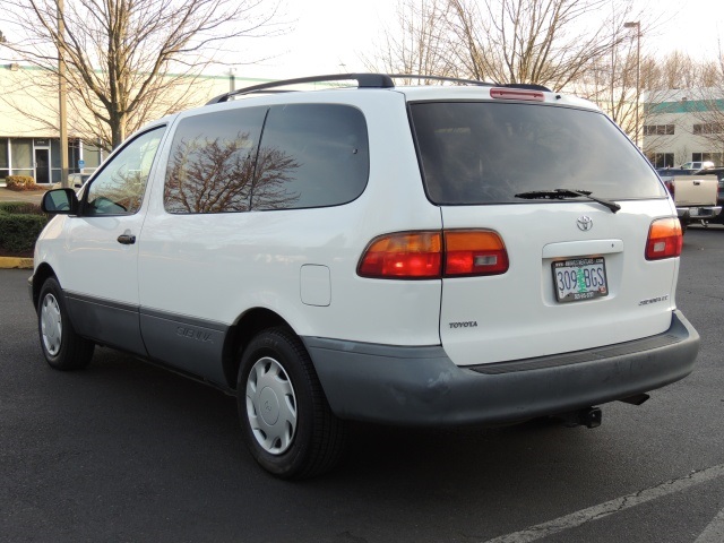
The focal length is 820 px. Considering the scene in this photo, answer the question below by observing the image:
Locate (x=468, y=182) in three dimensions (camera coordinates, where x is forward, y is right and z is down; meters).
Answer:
(3.54, 0.46, -0.38)

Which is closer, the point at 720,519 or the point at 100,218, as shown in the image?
the point at 720,519

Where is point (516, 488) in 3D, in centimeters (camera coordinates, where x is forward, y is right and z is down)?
(394, 74, 104)

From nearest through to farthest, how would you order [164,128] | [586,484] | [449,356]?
[449,356], [586,484], [164,128]

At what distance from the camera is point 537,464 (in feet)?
14.0

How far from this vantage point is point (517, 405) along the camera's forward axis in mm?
3438

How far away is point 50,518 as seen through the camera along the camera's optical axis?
3.56 meters

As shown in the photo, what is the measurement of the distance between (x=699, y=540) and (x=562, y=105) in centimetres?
211

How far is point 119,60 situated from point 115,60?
0.18 feet

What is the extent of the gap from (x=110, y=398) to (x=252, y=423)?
5.68 ft

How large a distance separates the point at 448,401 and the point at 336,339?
574mm

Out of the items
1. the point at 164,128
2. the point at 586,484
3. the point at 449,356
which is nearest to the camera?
the point at 449,356

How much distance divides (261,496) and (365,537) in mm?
657

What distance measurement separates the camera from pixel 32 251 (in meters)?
13.2

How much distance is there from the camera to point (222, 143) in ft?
14.8

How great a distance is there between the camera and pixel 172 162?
4859mm

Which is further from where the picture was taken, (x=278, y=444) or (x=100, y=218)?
(x=100, y=218)

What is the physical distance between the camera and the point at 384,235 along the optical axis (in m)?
3.42

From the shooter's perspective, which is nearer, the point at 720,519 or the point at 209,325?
the point at 720,519

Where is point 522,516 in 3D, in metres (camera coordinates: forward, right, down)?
(3.61, 0.70, 1.08)

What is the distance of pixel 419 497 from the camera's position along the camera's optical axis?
3838mm

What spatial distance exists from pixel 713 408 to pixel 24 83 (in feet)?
130

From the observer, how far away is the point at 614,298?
386cm
